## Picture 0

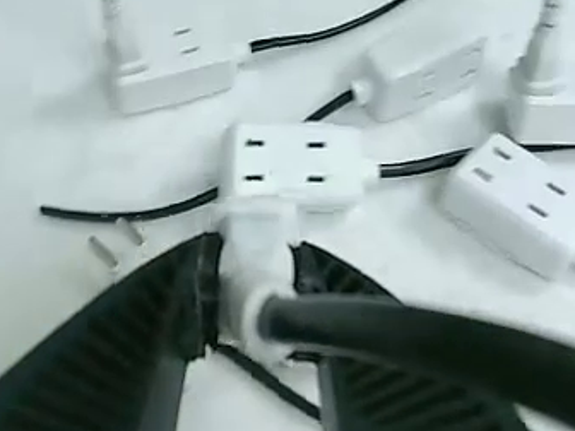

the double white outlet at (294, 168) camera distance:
25.5 cm
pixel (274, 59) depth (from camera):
31.8 cm
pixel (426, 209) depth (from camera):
27.4 cm
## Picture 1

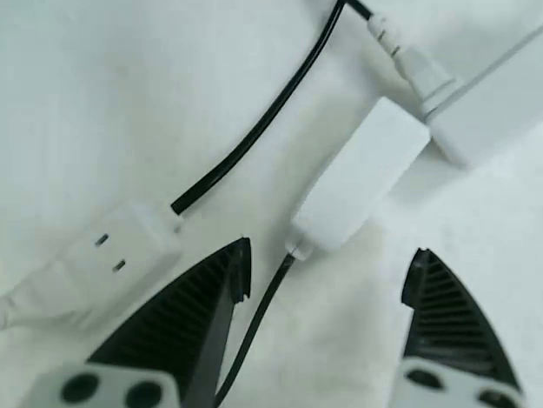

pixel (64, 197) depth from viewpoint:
17.6 cm
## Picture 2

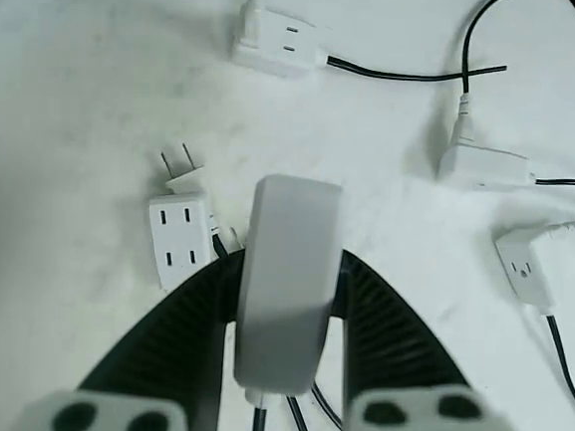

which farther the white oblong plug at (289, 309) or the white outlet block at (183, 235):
the white outlet block
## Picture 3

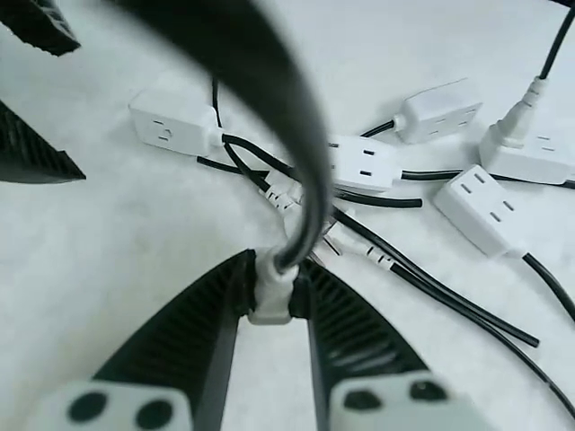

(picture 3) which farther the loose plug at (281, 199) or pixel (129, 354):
the loose plug at (281, 199)
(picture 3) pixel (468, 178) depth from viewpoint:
22.6 cm
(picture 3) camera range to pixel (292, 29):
30.7 cm
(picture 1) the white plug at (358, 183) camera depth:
12.5 cm
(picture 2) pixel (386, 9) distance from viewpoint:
29.8 cm
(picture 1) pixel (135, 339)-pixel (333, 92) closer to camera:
pixel (135, 339)
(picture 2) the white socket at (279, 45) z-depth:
25.4 cm
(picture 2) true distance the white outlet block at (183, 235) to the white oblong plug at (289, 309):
12.6 cm
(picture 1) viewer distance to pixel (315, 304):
15.1 cm
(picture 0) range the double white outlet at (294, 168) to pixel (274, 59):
8.1 cm
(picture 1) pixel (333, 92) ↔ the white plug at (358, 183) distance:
4.6 cm
